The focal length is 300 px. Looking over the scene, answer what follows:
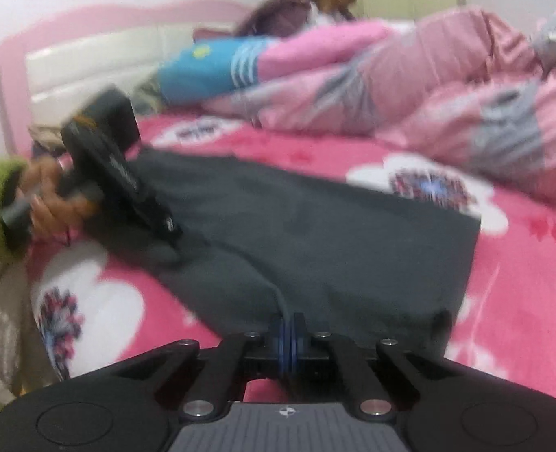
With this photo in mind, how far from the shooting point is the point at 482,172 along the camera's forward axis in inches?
16.38

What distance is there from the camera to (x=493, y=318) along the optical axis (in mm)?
177

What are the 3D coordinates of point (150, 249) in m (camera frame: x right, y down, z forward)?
(-0.115, 0.020, 0.258)

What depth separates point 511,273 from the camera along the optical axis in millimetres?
221

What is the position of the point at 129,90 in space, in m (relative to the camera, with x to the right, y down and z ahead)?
(-0.636, -0.589, 1.102)

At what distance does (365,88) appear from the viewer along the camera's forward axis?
525mm

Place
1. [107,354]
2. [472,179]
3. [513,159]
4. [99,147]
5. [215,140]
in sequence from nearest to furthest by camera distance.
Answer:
1. [107,354]
2. [99,147]
3. [513,159]
4. [472,179]
5. [215,140]

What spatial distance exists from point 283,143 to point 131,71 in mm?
959

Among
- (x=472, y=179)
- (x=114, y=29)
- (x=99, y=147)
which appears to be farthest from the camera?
(x=114, y=29)

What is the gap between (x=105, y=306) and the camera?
0.213m

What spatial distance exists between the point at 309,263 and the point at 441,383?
7.29 inches

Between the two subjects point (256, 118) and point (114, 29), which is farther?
point (114, 29)

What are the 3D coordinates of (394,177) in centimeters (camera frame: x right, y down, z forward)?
(17.1, -7.4, 42.5)

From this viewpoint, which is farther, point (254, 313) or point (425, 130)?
point (425, 130)

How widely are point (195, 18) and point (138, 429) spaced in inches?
65.08

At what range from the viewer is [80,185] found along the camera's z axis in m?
0.234

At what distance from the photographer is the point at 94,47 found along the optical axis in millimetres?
934

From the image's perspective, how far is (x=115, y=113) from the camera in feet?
0.844

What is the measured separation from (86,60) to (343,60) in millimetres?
1023

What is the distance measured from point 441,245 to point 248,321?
0.181m

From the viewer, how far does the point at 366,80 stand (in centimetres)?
51.8

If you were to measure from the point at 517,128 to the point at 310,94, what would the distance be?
39.8 cm
